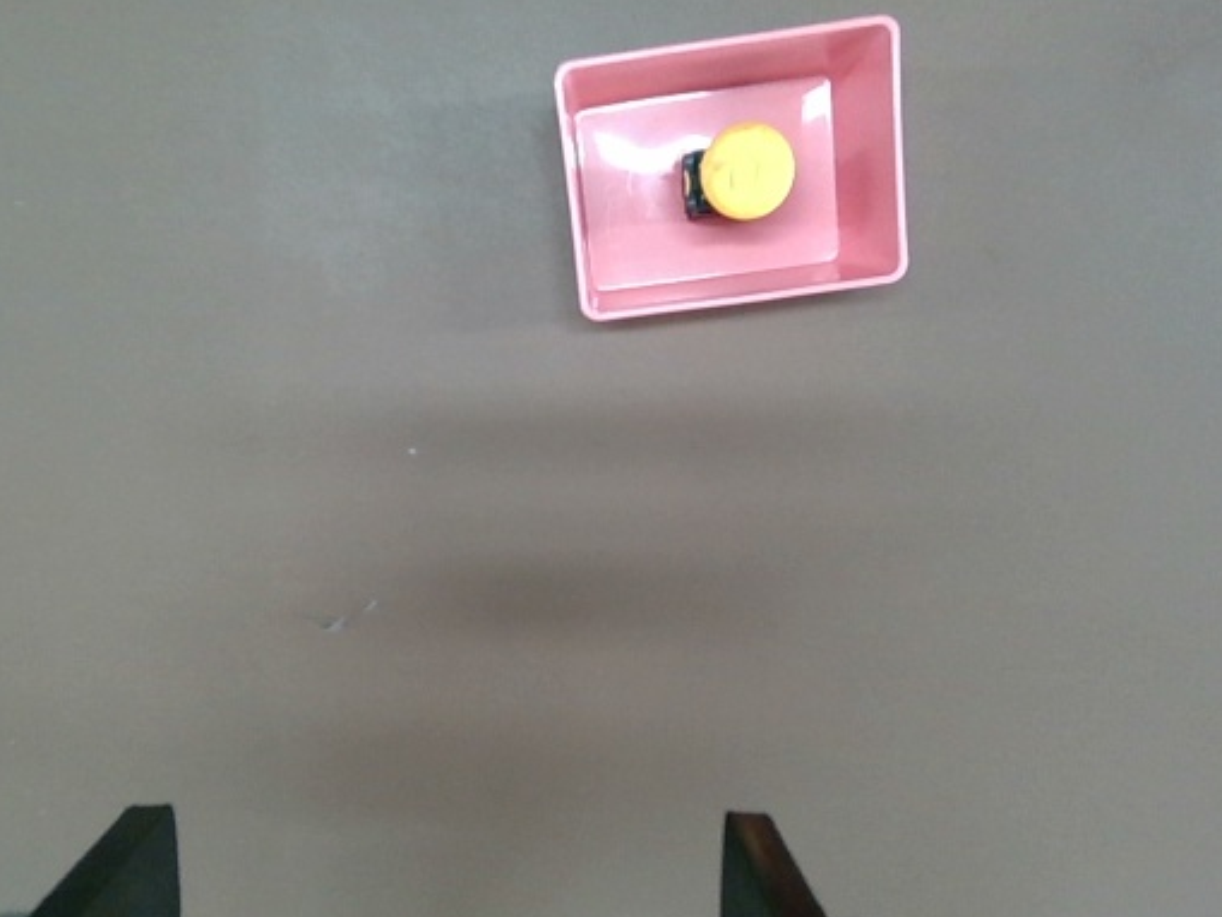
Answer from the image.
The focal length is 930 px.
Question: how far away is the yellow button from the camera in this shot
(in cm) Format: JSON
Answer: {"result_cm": 38.5}

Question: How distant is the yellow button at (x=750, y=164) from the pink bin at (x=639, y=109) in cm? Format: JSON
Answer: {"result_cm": 9.5}

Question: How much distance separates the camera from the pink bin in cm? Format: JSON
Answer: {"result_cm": 45.5}

